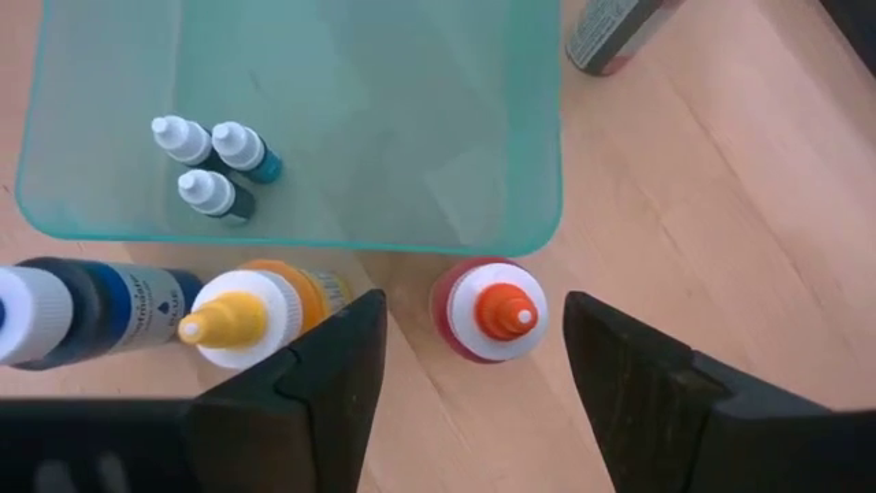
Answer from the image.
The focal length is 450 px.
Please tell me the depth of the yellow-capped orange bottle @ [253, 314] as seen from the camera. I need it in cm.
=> I'd estimate 11.4 centimeters.
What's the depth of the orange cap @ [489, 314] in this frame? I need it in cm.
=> 12.3 centimeters from the camera.
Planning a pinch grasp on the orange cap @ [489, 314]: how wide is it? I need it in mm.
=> Looks like 15 millimeters.
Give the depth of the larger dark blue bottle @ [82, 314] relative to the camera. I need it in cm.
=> About 13.5 centimeters.
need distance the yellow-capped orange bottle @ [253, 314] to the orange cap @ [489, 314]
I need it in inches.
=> About 2.4 inches, straight-line.
